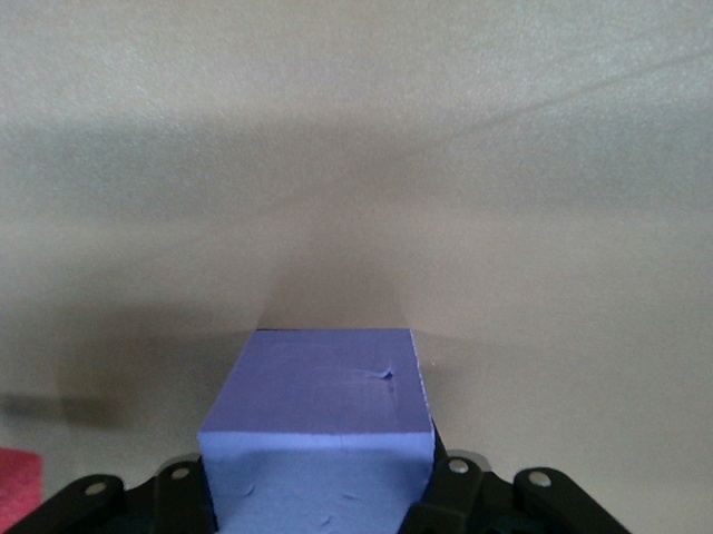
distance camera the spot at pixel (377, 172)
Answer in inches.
5.5 inches.
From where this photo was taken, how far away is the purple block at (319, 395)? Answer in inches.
4.6 inches.
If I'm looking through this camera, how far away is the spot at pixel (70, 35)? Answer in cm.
13.4 centimeters.
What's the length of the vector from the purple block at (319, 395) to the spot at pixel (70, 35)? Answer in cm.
13.5 centimeters.
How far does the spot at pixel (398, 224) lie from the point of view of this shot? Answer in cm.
14.5 centimeters.
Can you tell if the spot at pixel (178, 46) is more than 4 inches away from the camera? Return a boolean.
True
